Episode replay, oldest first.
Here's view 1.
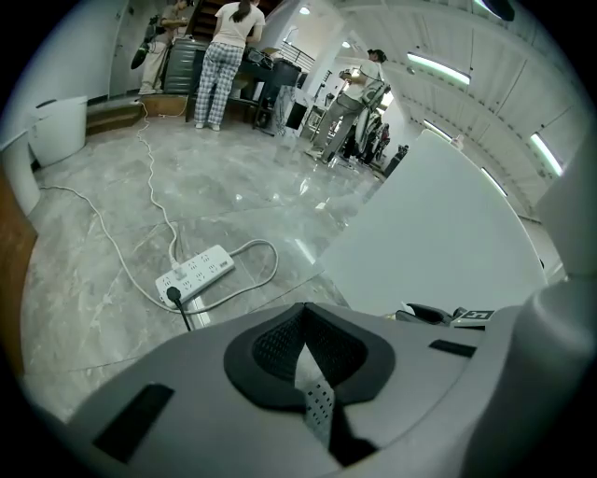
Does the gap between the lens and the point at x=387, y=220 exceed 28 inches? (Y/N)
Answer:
N
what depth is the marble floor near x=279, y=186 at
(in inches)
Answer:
about 33.7 inches
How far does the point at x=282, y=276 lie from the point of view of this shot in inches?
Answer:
about 18.4 inches
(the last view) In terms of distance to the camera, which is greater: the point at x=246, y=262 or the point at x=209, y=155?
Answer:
the point at x=209, y=155
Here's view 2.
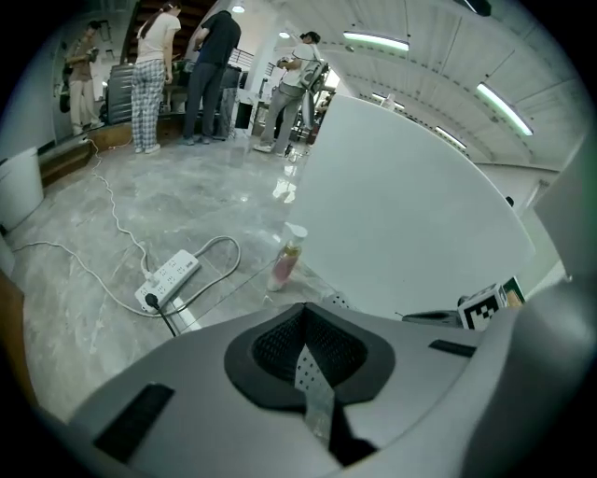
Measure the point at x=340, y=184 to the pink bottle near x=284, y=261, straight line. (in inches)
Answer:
about 10.1 inches
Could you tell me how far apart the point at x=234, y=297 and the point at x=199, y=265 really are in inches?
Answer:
about 6.4 inches
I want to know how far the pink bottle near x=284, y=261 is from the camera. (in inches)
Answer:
about 14.0 inches
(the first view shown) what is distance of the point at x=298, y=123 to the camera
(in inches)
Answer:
about 79.3 inches
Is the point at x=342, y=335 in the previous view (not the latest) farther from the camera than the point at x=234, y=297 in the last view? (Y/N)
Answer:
N
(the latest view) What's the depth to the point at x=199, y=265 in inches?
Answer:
about 16.0 inches
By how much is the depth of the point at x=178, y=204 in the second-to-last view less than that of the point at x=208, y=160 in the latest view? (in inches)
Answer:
22.7 inches
